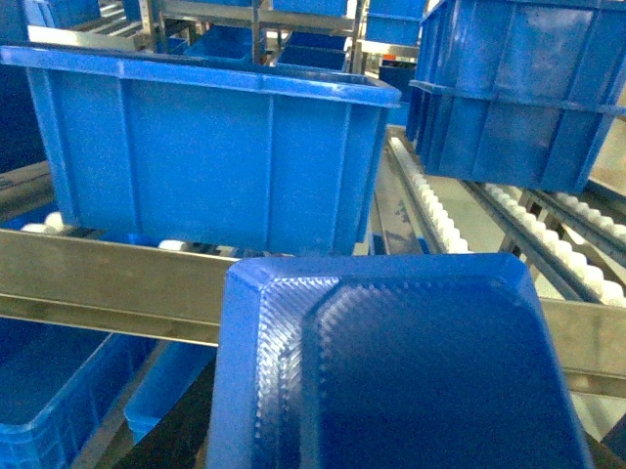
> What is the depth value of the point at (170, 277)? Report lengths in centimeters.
34.9 cm
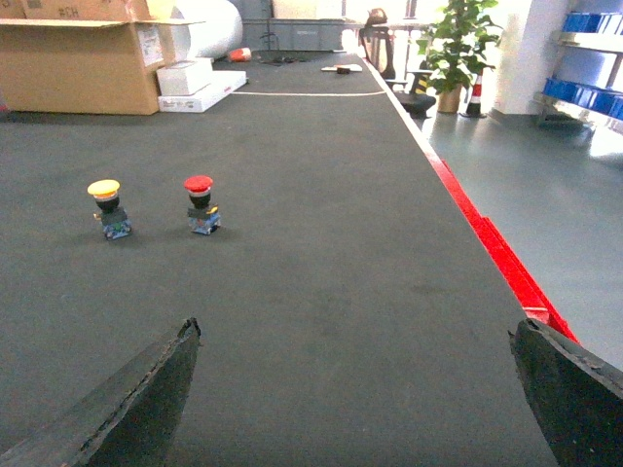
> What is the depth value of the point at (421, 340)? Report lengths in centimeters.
39.6 cm
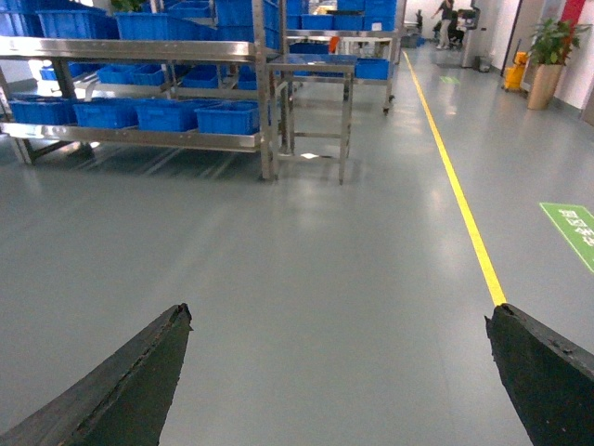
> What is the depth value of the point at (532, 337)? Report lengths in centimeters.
8.5 cm
